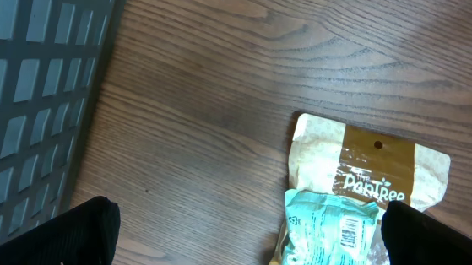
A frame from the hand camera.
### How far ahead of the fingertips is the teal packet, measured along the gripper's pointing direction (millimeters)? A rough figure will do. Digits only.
101

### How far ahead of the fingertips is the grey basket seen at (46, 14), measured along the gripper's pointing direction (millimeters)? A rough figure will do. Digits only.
89

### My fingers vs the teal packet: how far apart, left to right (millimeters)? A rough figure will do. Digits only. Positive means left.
-74

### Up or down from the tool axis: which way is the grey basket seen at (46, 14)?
up

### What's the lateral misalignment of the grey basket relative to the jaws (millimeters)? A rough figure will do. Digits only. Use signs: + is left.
+111

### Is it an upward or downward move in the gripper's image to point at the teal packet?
down

